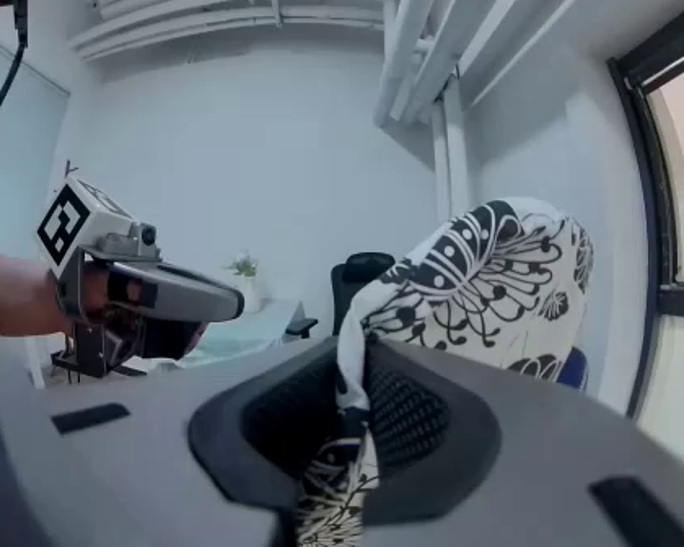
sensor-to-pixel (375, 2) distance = 1.1 m.
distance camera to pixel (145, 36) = 1.1 m.
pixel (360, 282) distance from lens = 1.5 m.
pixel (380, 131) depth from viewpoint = 1.6 m.
